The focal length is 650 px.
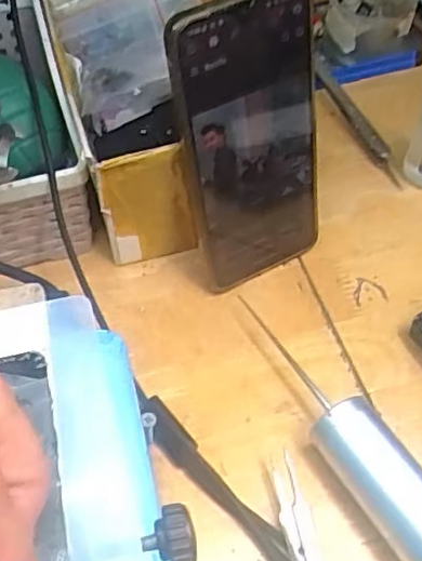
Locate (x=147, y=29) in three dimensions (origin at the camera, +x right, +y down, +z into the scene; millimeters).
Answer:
(-45, -177, 449)

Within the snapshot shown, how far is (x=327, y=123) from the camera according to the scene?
1.525 feet

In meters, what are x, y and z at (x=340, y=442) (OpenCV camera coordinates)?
(0.060, 0.076, 0.313)

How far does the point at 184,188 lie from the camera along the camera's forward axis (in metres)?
0.360

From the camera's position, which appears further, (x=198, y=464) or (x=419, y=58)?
(x=419, y=58)

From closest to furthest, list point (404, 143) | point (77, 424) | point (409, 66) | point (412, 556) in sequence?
1. point (77, 424)
2. point (412, 556)
3. point (404, 143)
4. point (409, 66)

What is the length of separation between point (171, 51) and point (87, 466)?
191 mm

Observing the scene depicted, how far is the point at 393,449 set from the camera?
1.016ft

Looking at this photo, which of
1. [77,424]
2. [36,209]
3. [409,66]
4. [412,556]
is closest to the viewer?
[77,424]

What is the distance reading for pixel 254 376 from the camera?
0.364 meters

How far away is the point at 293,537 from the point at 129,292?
169 millimetres

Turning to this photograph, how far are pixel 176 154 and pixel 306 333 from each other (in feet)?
0.420

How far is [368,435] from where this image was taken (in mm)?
312

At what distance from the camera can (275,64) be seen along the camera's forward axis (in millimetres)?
315

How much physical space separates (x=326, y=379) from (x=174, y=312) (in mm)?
96

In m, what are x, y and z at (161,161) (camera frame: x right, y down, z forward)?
(-0.026, -0.063, 0.339)

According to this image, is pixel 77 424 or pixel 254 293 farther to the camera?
pixel 254 293

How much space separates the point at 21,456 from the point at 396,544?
0.198 metres

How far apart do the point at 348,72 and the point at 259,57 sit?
0.670 ft

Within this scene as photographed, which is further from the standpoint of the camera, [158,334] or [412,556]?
[158,334]

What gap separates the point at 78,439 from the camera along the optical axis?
0.679 feet

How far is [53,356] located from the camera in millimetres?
219

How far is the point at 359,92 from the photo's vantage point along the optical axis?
0.502 metres
